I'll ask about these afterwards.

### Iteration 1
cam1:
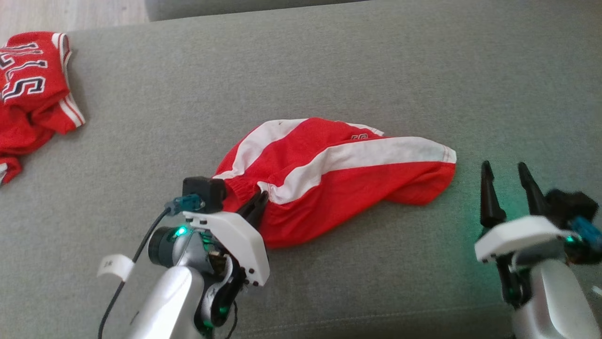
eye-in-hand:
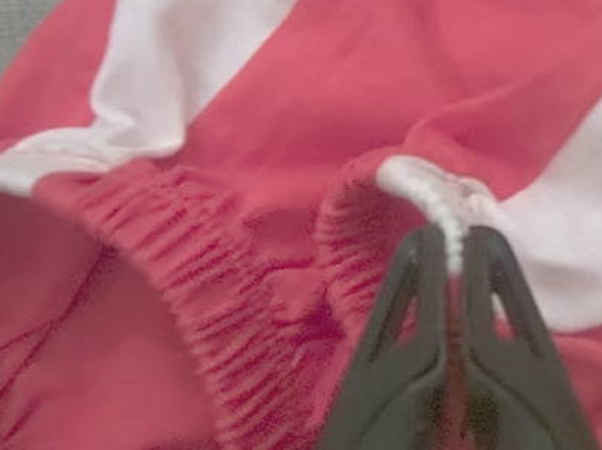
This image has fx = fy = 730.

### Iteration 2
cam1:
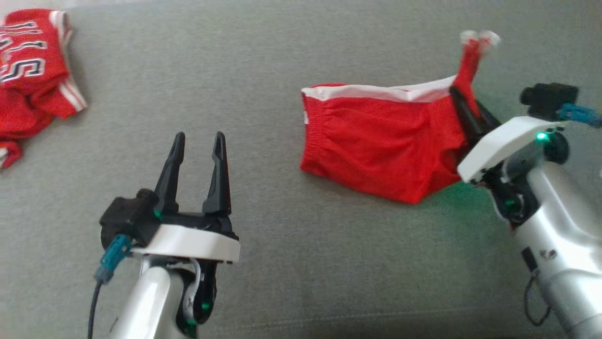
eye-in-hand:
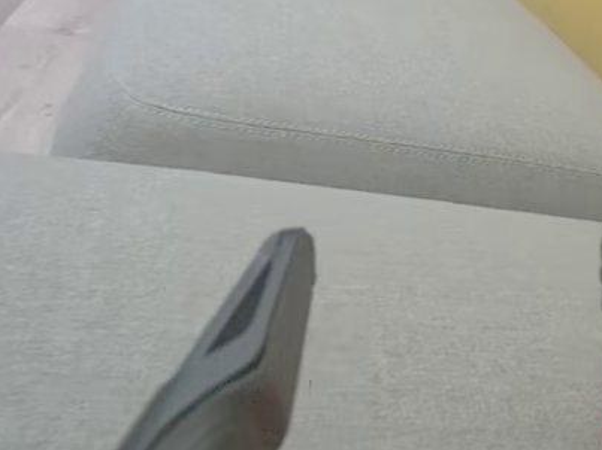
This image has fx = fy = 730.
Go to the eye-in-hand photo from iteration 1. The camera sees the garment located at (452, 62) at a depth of 14.9 cm.
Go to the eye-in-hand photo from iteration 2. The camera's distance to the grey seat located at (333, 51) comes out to 64.7 cm.
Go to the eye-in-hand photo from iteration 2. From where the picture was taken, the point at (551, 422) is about 27.6 cm away.
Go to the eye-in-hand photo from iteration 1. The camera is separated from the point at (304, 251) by 13.8 cm.
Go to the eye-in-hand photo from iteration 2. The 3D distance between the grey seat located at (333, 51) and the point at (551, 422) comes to 44.3 cm.
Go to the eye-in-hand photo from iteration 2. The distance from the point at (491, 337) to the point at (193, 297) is 12.8 cm.
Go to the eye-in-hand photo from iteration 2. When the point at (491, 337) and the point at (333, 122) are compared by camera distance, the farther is the point at (333, 122).
